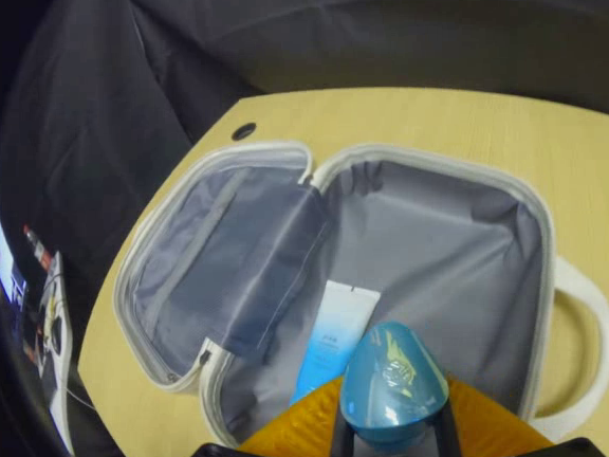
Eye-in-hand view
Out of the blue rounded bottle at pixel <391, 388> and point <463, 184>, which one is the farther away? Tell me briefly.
Point <463, 184> is more distant.
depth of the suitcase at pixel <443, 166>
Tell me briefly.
Looks like 25.6 centimetres.
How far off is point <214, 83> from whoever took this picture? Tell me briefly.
79.2 centimetres or so.
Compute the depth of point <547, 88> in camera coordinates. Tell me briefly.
About 38.3 centimetres.
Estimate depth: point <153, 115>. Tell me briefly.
About 81.7 centimetres.
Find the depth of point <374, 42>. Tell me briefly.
Around 50.6 centimetres.
